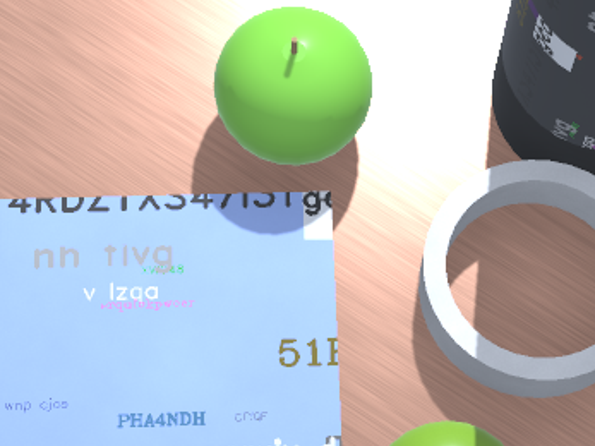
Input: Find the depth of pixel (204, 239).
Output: 29 inches
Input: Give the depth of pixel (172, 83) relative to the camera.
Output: 30 inches
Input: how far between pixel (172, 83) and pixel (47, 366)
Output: 5 inches
